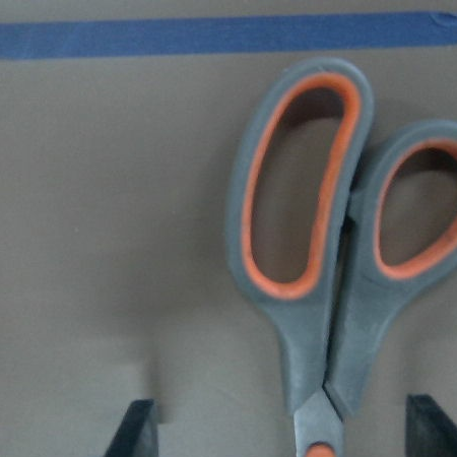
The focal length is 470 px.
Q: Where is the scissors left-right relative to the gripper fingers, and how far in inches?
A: right 0.6
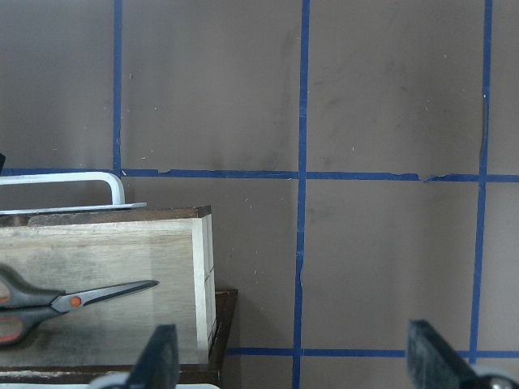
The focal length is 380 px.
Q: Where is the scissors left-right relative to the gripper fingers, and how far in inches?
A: left 9.8
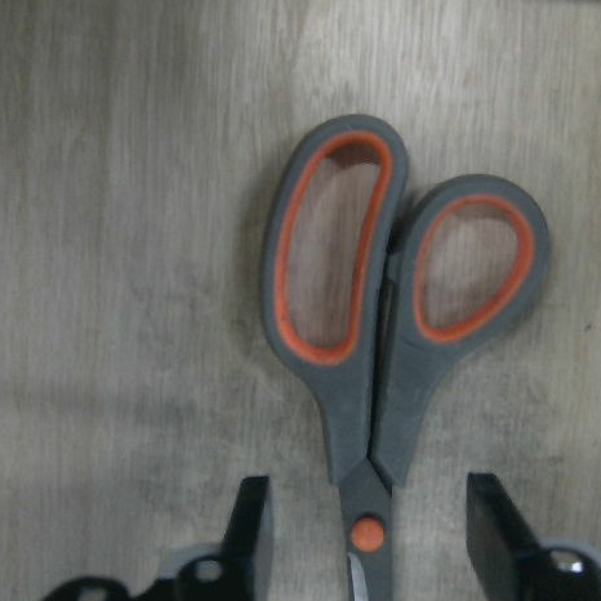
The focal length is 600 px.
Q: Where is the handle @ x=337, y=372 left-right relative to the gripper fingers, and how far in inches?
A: left 0.3
